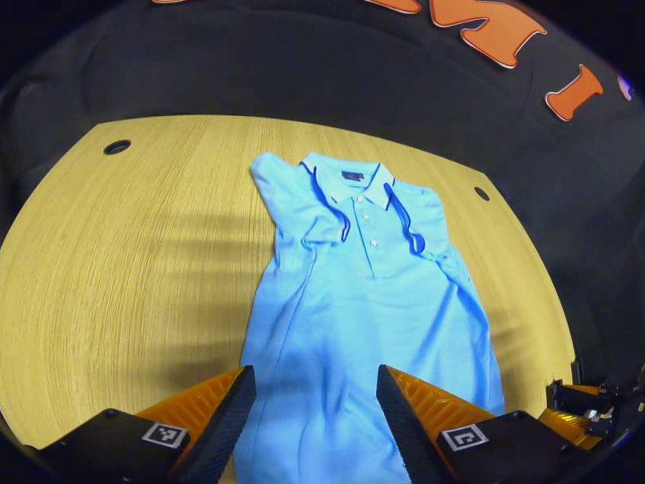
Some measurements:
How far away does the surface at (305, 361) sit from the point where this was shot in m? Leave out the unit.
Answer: 0.215
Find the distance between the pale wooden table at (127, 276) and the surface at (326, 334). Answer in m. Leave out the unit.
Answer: 0.226
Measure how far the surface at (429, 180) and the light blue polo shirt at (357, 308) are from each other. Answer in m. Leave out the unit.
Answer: 0.408
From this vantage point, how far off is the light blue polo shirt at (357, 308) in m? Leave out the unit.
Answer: 0.268
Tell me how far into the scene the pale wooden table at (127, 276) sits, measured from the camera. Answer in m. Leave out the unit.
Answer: 0.213
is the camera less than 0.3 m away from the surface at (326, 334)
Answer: Yep
